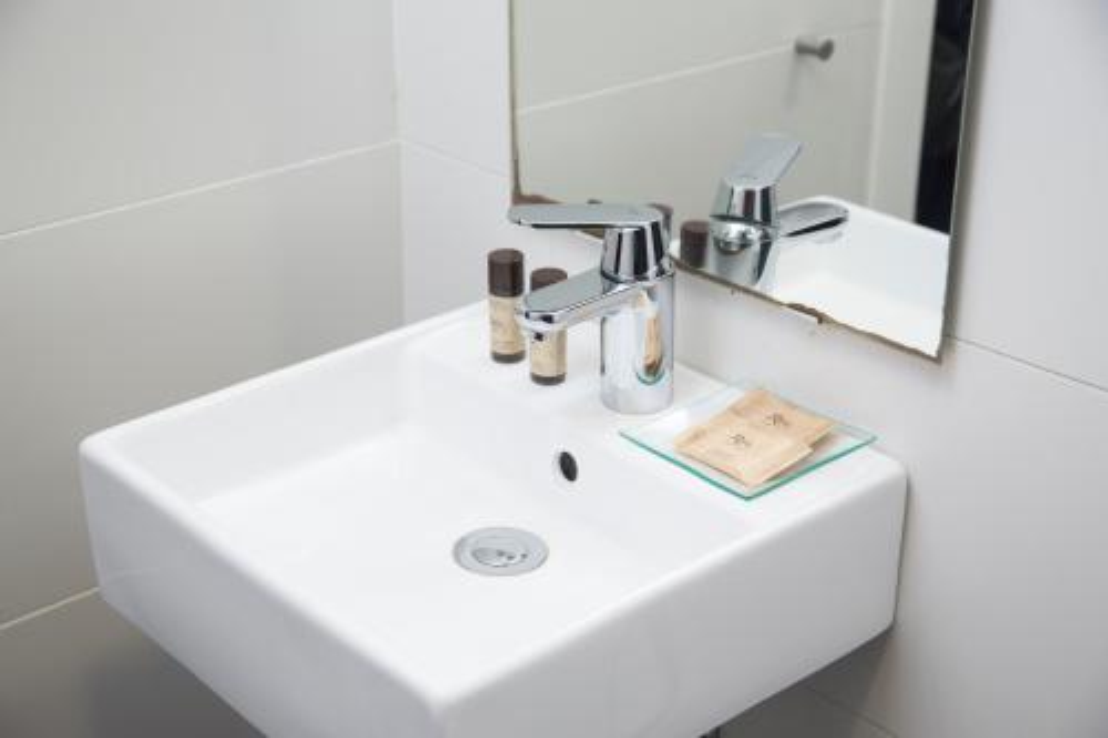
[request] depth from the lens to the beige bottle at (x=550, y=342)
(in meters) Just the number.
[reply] 1.788
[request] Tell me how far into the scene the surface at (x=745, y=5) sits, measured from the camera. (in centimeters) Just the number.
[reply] 172.7
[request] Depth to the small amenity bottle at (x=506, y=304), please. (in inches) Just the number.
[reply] 71.2
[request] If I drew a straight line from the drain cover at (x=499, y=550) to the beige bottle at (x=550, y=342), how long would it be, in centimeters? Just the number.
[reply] 15.7
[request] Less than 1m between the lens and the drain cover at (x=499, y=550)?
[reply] no
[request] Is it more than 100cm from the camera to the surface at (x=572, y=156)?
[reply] yes
